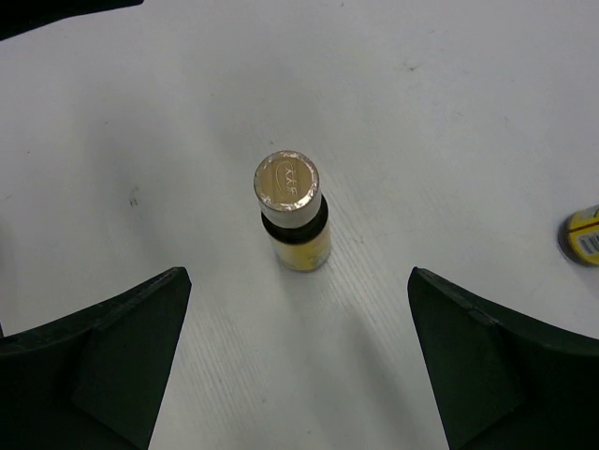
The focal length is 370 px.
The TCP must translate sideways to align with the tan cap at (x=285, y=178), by 5 mm left.
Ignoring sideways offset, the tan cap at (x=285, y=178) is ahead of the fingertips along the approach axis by 32 mm.
